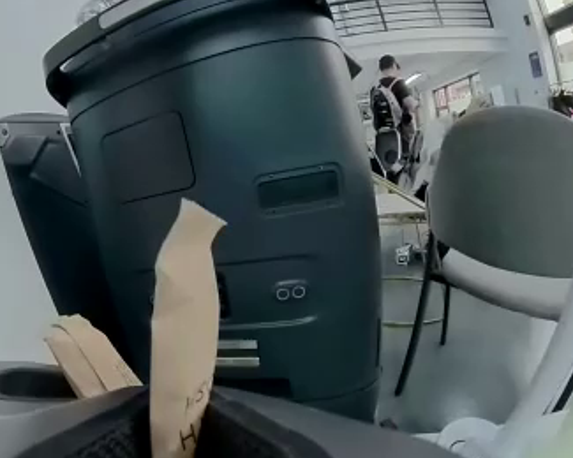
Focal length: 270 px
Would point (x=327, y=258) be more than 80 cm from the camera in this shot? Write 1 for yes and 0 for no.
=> 0
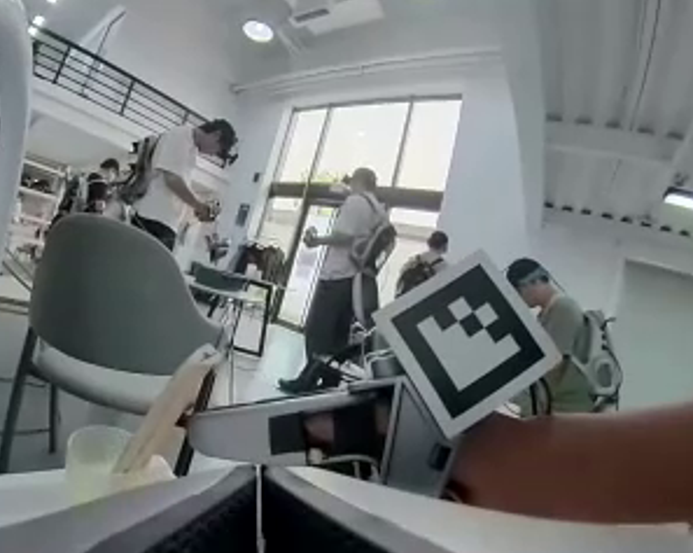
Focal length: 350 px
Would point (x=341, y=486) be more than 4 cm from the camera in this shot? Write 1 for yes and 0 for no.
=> 1
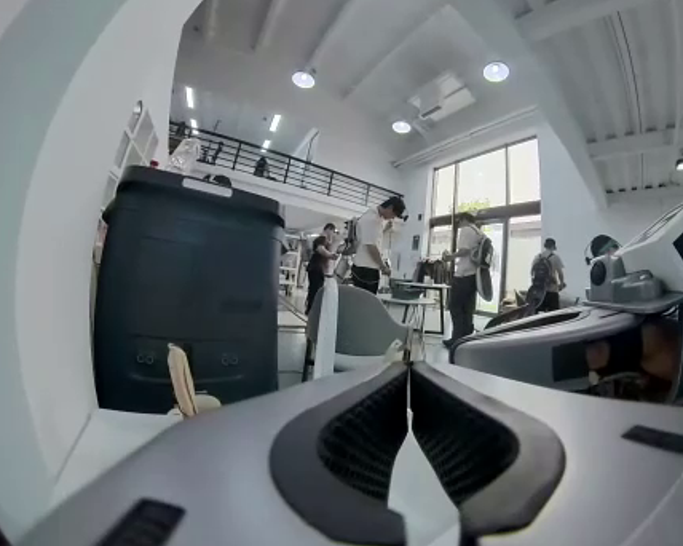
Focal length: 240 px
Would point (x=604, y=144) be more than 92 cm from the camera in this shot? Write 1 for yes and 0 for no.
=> 1
